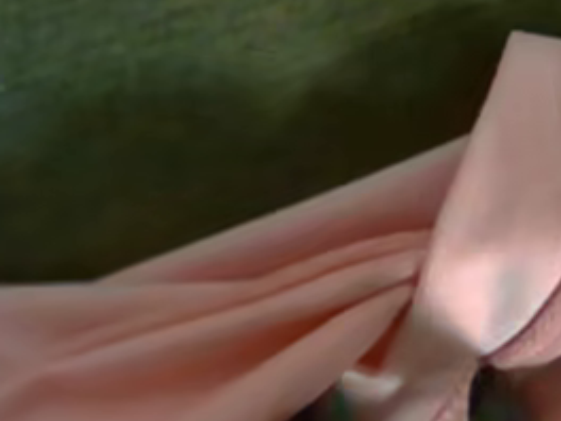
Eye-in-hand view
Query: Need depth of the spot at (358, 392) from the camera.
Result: I'd estimate 9 centimeters.
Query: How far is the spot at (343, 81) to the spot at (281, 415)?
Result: ~4 centimeters
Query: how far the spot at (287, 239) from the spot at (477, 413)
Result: approx 3 centimeters
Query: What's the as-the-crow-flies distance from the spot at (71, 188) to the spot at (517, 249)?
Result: Around 6 centimeters.
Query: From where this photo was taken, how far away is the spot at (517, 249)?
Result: Estimated at 8 centimeters.
